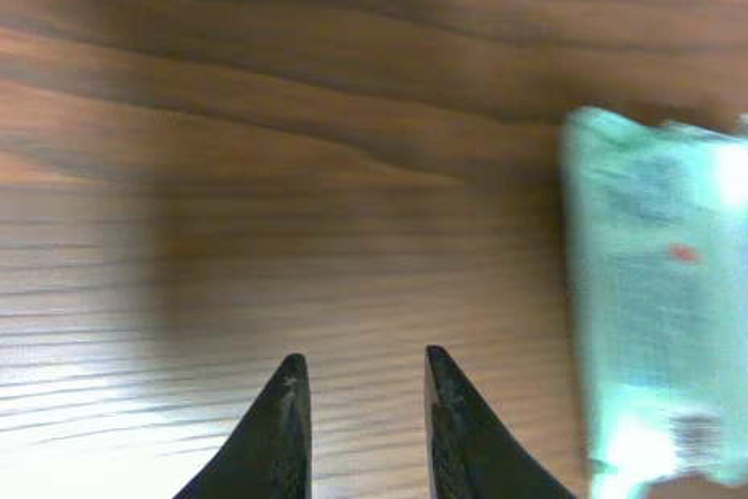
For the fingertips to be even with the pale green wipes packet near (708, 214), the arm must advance 0.070 m.
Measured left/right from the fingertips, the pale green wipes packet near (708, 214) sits 0.106 m right.
